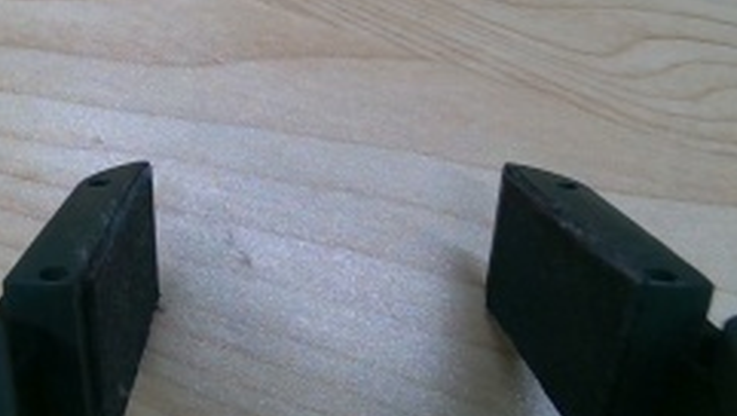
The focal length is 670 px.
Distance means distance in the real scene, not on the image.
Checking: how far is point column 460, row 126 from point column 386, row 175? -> Around 0.7 in.
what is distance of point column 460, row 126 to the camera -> Around 5.1 in.
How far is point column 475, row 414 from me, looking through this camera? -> Around 4.1 in.
